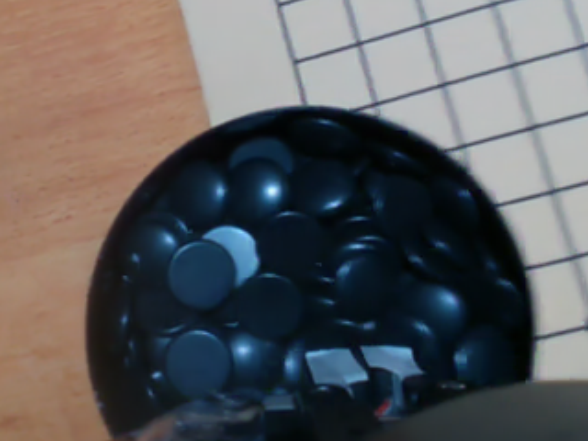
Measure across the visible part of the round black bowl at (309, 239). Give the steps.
Physical size ≈ 12.2 cm
Edges: (91, 285), (507, 232)
Size in pixels = √((507 - 91)² + (285 - 232)²) = 419 px
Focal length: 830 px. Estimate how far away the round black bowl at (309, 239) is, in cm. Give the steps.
Depth = focal length × physical size / size in pixels = 830 × 12.2 / 419 = 24.2 cm
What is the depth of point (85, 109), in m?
0.307
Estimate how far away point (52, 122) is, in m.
0.308
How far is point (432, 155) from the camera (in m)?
0.243
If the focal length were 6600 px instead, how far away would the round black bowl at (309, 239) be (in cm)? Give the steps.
Depth = focal length × physical size / size in pixels = 6600 × 12.2 / 419 = 192.2 cm
